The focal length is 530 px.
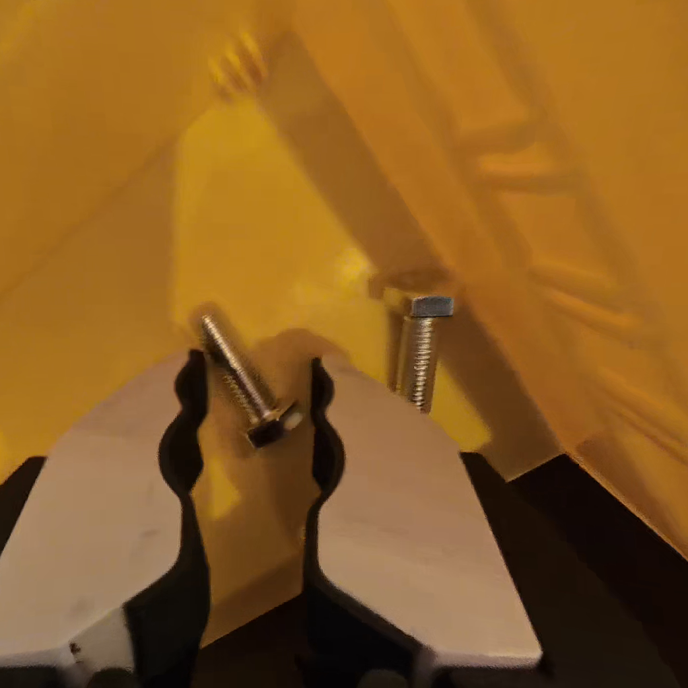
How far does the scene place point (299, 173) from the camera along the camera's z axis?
133 millimetres

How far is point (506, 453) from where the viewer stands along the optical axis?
16.2 cm

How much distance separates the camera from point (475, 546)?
0.08m

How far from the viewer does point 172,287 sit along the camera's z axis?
0.14 metres

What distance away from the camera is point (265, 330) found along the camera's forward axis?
0.472 ft

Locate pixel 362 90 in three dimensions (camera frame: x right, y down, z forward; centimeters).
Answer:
(0.2, -4.8, 11.1)

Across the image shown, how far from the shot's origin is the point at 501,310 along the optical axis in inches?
4.92

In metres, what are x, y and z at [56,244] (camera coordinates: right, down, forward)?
(-0.074, -0.025, 0.129)

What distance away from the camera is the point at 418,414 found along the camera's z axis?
0.11 metres

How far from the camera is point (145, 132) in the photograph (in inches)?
4.30

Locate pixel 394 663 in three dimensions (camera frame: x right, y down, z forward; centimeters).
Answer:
(0.6, 4.0, 6.4)

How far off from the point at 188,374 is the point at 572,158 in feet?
0.26

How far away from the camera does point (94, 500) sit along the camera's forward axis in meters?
0.08
